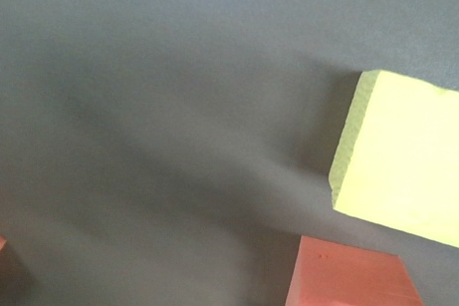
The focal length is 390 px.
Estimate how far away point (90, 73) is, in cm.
20.8
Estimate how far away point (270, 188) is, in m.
0.22
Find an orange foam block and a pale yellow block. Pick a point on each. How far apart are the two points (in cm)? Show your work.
Orange foam block: at (344, 286), depth ≈ 18.4 cm
Pale yellow block: at (427, 156), depth ≈ 15.0 cm
Gap in the image plane ≈ 6.5 cm
Depth gap = 18.4 − 15.0 = 3.4 cm
Straight-line distance = √(gap in the image plane² + depth gap²) = √(6.5² + 3.4²) = 7.3 cm
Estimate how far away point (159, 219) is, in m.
0.23
